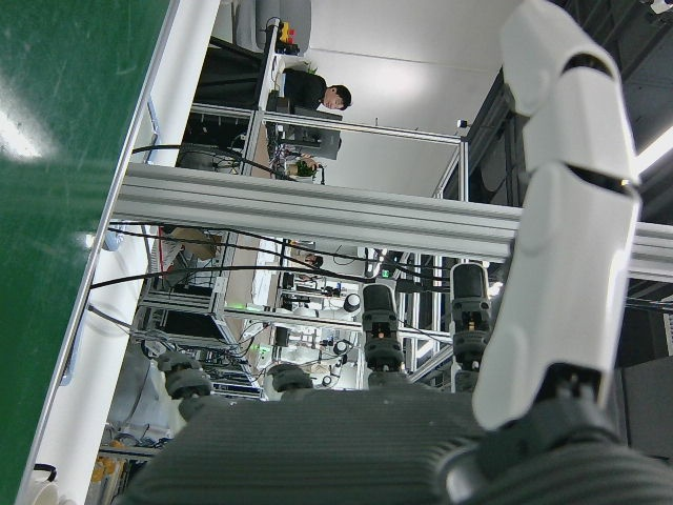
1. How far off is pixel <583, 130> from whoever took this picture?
Roughly 10.5 cm
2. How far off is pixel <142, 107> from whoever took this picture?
Roughly 43.3 cm
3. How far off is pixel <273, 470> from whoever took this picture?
Roughly 9.1 cm
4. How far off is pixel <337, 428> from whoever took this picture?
Roughly 10.4 cm
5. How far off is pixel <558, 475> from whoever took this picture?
Roughly 8.1 cm
